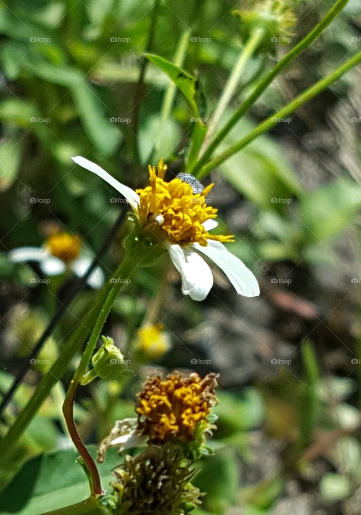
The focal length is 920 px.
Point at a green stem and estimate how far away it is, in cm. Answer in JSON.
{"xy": [83, 368], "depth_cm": 9.6}
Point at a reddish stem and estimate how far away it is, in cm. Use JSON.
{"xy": [78, 440], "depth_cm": 9.5}
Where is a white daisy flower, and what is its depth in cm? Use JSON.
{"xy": [182, 228], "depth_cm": 10.4}
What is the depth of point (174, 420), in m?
0.104
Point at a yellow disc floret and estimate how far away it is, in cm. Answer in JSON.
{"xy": [176, 210], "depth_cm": 10.4}
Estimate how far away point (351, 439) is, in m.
0.208
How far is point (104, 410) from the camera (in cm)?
14.9
